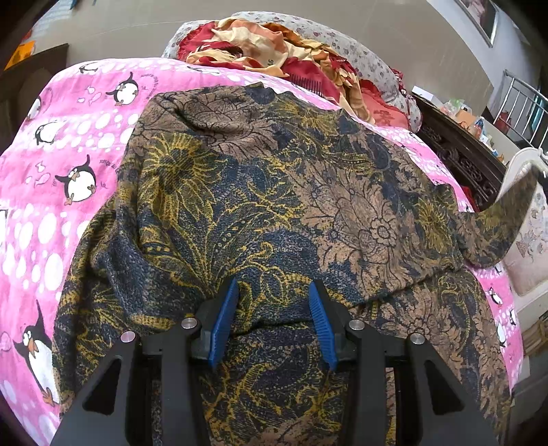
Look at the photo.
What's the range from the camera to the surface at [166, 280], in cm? 9 centimeters.
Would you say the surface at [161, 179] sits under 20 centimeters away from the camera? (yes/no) Yes.
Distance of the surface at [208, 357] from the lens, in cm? 6 centimeters.
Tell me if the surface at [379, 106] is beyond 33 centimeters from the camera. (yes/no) Yes.
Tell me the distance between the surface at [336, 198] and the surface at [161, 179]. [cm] 14 centimeters.
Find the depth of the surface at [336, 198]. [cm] 18 centimeters.
